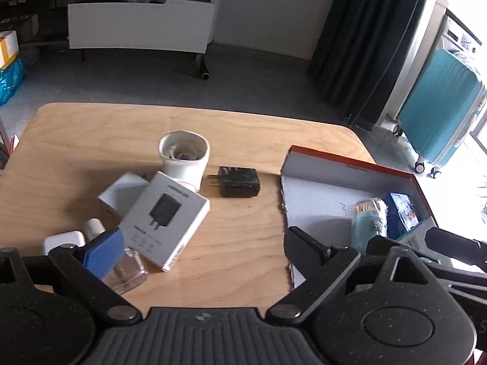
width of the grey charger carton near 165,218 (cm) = 6.1
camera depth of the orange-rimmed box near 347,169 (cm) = 35.0
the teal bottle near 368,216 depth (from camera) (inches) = 10.9
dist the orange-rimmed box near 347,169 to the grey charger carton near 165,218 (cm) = 25.9
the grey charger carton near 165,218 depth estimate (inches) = 9.5
